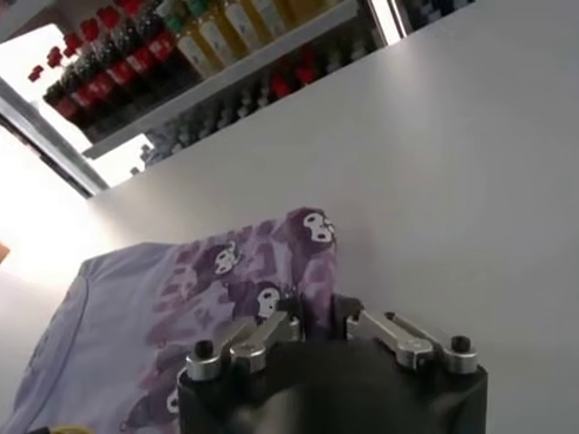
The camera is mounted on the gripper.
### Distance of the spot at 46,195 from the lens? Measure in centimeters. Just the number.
225.7

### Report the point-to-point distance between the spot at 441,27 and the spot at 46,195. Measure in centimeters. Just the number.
241.9

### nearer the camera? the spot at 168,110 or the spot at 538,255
spot at 538,255

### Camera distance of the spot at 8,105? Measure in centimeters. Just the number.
184.9

